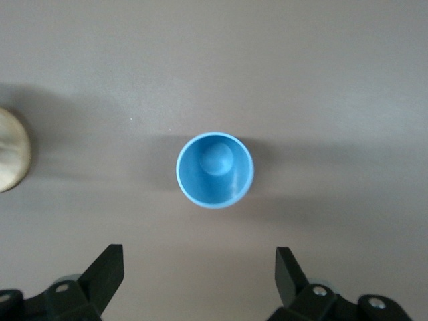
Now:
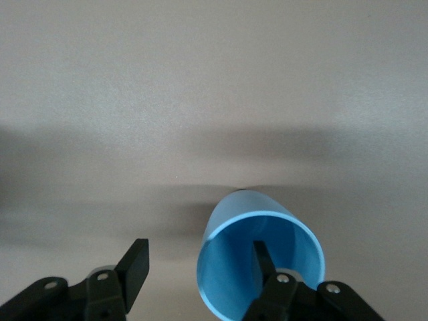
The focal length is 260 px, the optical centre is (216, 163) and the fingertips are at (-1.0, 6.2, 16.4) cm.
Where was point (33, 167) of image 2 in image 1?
[68, 121]
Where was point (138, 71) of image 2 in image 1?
[144, 55]
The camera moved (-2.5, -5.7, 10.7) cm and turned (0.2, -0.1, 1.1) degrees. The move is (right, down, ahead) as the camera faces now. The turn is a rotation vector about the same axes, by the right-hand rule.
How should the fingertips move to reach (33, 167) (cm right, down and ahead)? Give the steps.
In image 1: (68, 121)
Lens distortion: small
With the camera's turn undone = (68, 121) rotated by (-0.2, 0.1, -1.1) degrees = (68, 125)
Disparity in y = 125 - 167 = -42 px
Pixels from centre = 125 - 163 = -38 px
Depth = (focal length * move down - pixels from centre * move ahead) / disparity = (260 * (-5.7) - (-38) * 10.7) / (-42) = (-1482 - (-406.6)) / (-42) = -1075.4 / (-42) = 25.6 cm
Right of the camera ~ -18.3 cm
Down from the camera ~ 0.4 cm
From the fingertips = (right, down, depth) - fingertips = (-18.3, 0.4, 25.6) - (-1.0, 6.2, 16.4) = (-17.3, -5.8, 9.2) cm
Is that point where the fingertips would close? no
